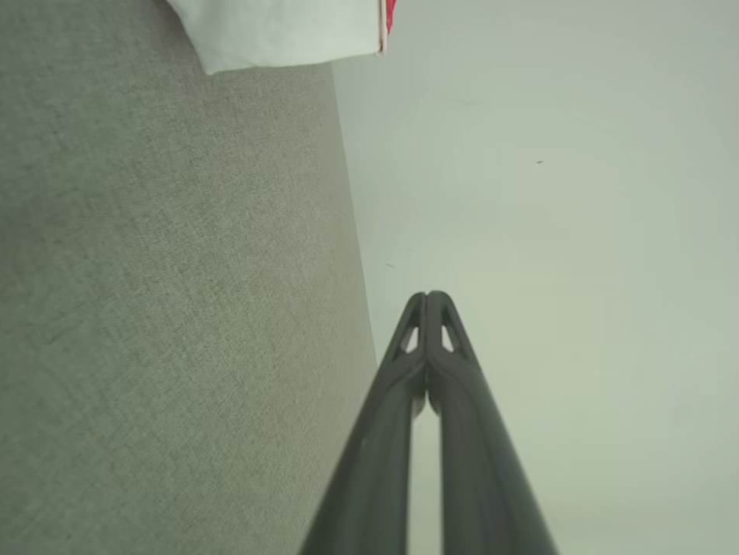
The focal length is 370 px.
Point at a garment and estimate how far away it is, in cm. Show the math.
Pixel: (279, 35)
Edge pixels: (188, 37), (387, 37)
Size in the image = 387 - 188 = 199 px
True size ~ 8.1 cm
Depth = focal length * true size / size in the image = 370 * 8.1 / 199 = 15.1 cm
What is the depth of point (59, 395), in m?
0.114
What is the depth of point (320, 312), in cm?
31.5
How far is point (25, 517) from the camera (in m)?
0.105
